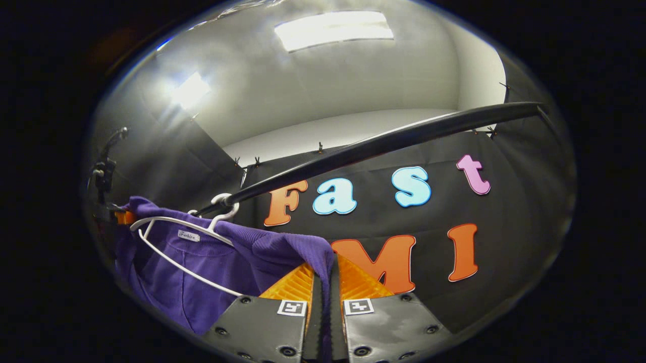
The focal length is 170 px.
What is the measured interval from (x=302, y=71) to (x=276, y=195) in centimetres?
151.1

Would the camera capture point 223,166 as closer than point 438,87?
Yes

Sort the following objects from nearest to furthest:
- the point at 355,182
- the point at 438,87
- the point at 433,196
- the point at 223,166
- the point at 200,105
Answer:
the point at 433,196
the point at 355,182
the point at 223,166
the point at 438,87
the point at 200,105

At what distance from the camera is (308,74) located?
1.379 m

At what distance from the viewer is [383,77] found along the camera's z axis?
4.358 ft

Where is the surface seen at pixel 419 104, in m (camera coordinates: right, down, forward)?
(1.216, -1.184, 1.580)

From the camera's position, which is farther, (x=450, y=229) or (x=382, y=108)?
(x=382, y=108)

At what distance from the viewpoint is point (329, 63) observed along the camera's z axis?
122.8 centimetres

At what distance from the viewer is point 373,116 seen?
5.549ft

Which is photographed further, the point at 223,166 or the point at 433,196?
the point at 223,166

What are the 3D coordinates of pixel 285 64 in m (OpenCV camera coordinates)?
(-0.411, -1.461, 1.228)

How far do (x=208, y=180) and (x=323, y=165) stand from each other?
120.6 centimetres

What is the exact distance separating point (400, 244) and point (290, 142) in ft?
5.467

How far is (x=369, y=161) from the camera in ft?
2.925

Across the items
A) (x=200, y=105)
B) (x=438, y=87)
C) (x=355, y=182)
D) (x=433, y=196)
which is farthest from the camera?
(x=200, y=105)

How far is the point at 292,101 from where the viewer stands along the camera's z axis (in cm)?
175.9

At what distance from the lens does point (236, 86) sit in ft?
4.753

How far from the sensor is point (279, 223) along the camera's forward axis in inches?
32.95

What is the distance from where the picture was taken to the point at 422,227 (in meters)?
0.592

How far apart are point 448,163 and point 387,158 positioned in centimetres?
37.2

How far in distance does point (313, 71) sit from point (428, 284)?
2.116m

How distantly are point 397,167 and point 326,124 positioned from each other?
1.304 meters

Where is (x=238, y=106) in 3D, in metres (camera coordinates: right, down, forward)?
(-1.192, -1.236, 1.771)
